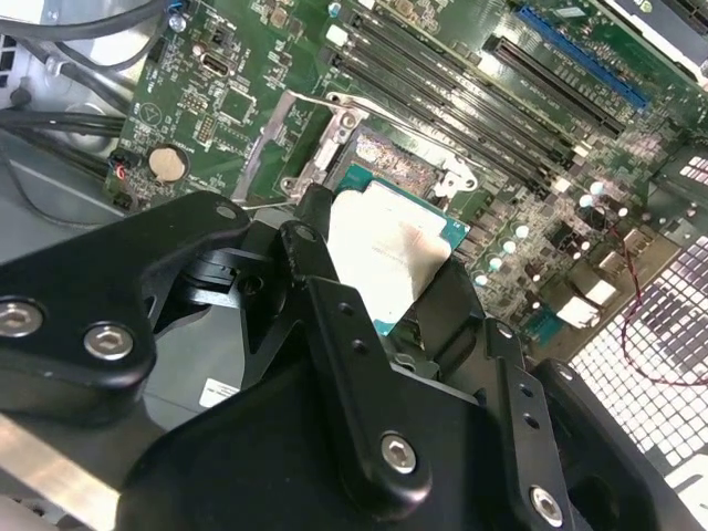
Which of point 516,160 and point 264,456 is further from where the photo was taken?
point 516,160

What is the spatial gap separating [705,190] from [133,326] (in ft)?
0.930

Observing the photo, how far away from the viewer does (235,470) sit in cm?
5.7

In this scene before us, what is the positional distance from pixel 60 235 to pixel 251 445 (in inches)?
8.53

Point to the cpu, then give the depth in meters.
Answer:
(387,249), 0.144 meters

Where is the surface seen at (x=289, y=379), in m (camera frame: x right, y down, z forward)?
(-0.011, 0.020, 0.075)

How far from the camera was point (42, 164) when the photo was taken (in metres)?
0.260

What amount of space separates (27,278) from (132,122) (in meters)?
0.216

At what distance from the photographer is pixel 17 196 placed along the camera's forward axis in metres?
0.229

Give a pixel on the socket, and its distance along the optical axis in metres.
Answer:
(404, 167), 0.259 metres

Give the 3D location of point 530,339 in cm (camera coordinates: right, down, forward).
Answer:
(13.1, 5.6, 32.2)

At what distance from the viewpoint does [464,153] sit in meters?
0.258

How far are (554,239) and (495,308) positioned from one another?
0.063 meters

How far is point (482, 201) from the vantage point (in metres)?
0.273

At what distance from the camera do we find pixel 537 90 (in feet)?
0.788

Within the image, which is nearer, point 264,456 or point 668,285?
point 264,456

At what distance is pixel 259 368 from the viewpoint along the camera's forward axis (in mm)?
98

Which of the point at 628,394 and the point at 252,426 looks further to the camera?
the point at 628,394

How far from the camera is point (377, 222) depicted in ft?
0.457
